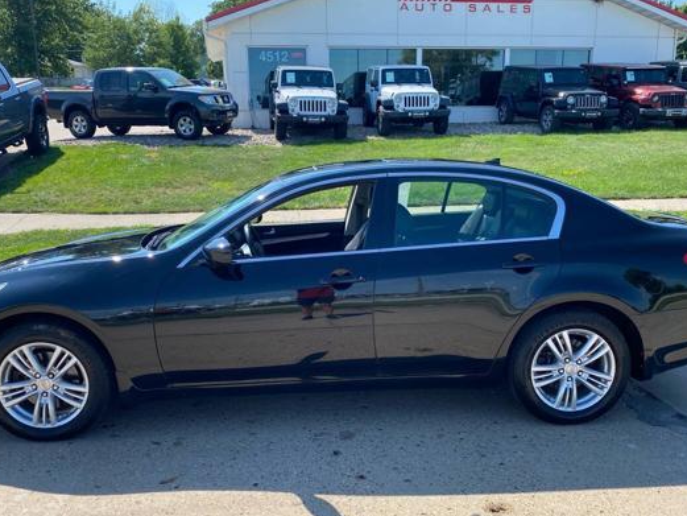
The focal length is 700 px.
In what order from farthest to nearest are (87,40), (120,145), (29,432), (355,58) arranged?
(87,40) > (355,58) > (120,145) > (29,432)

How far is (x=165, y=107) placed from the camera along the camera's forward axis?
18133 mm

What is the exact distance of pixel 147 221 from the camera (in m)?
9.60

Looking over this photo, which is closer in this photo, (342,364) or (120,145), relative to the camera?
(342,364)

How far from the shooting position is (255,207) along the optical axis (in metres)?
4.03

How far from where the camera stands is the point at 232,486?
346 cm

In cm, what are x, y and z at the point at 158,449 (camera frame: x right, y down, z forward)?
(-103, 106, 385)

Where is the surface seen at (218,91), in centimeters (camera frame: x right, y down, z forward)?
(-330, -438, 1845)

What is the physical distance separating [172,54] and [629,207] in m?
67.0

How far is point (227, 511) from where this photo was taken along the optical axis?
325 centimetres

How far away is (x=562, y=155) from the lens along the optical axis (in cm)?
1477

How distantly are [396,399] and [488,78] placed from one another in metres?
21.6

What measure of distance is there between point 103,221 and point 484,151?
29.5 feet

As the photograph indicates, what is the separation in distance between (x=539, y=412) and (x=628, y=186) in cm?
819

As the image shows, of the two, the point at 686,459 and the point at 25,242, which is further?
the point at 25,242

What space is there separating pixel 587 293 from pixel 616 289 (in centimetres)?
18

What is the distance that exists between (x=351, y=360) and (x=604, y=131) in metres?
18.2

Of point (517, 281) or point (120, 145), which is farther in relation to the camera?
point (120, 145)

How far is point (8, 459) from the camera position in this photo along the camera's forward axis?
3.75 m

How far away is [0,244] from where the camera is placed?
325 inches

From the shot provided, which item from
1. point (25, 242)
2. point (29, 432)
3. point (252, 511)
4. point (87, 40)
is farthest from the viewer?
point (87, 40)

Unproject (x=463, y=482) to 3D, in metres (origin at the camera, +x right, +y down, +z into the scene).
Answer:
(0.60, 1.12, 3.47)

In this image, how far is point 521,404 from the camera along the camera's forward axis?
13.6 ft
